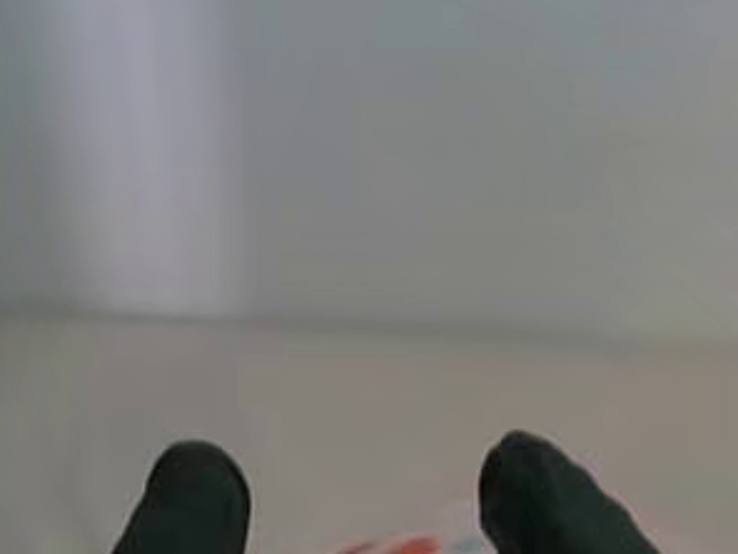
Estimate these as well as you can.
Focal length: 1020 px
### depth from camera for the surface at <355, 400>
Give it in millimetres. Leave out the unit.
997

### Along the viewing direction, how far away is the surface at <150, 173> (millimetres)? Leave out the unit.
1101

### Could you estimate how far the surface at <188, 16> is from the camera (millimetres)? Leave out the unit.
1029

